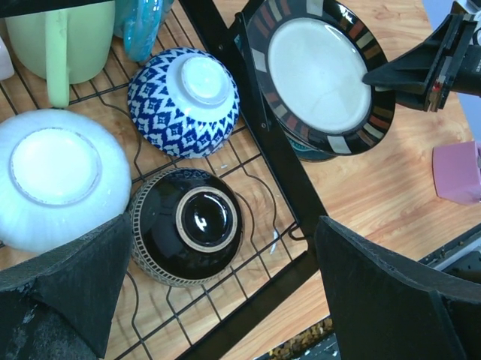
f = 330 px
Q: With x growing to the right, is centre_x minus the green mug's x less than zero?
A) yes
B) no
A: B)
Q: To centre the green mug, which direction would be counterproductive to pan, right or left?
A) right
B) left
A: A)
